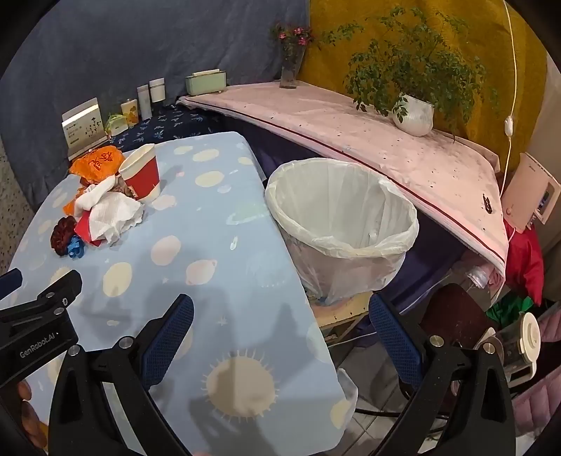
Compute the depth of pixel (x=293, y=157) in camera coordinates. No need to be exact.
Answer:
Estimated at 74 centimeters.
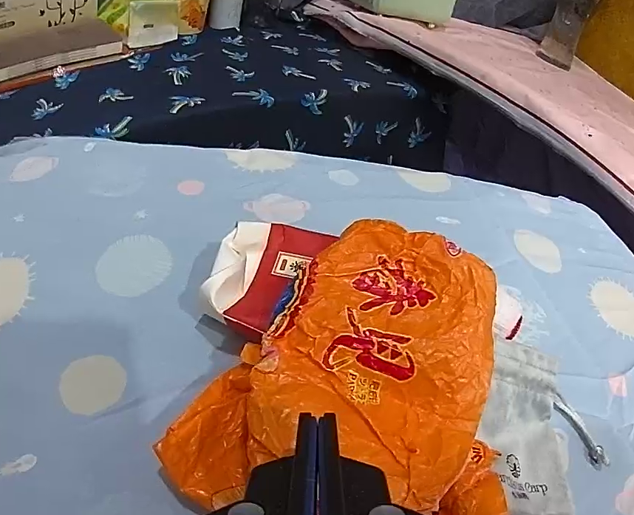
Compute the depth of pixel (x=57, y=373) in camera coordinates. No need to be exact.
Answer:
Estimated at 19 centimeters.
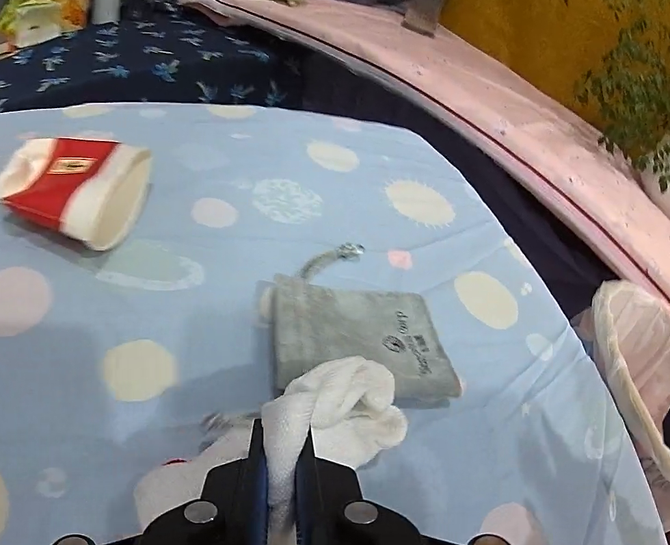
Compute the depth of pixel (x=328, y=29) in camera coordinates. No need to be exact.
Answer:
Estimated at 60 centimeters.
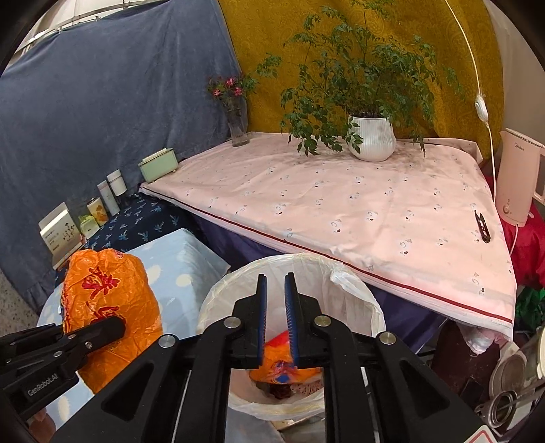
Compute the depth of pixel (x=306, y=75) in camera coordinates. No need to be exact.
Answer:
Estimated at 59 centimeters.
